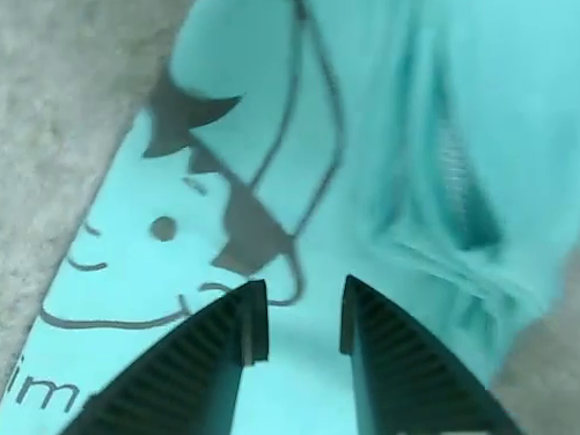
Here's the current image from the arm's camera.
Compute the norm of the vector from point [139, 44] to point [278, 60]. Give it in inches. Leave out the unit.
1.7
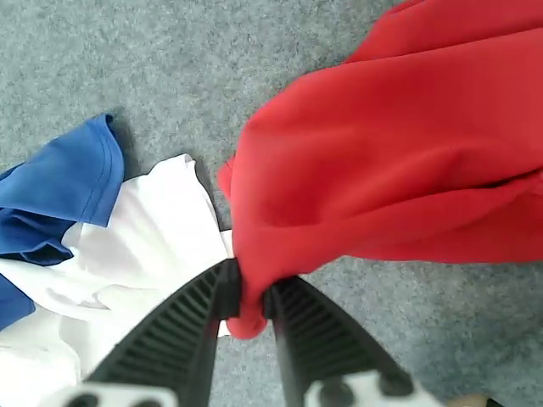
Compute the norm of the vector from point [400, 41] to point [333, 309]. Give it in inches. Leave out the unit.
6.7
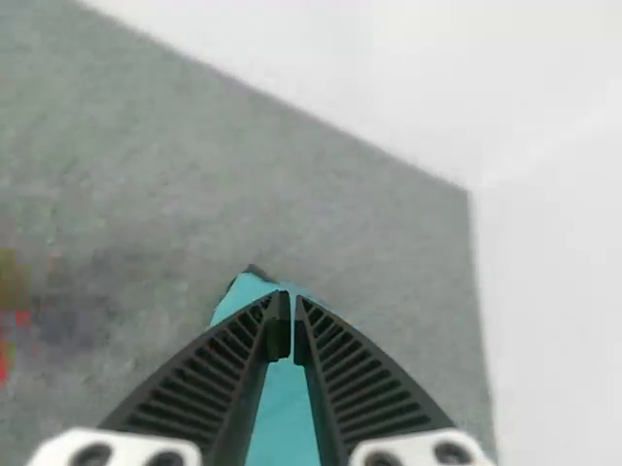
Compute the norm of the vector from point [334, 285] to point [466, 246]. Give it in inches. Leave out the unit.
10.3
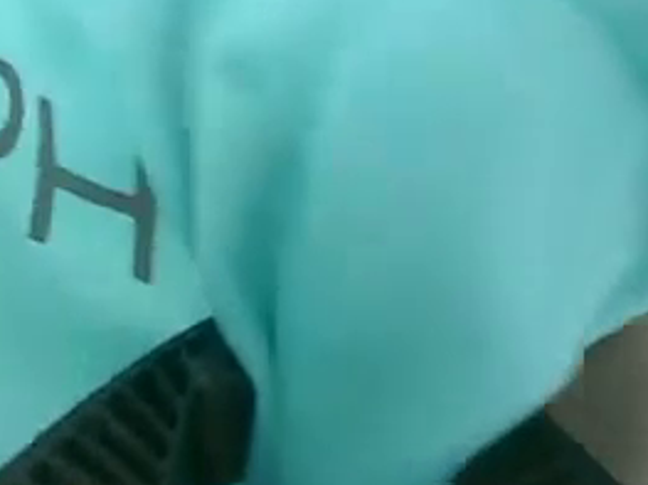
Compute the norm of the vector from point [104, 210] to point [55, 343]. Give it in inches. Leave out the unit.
0.7
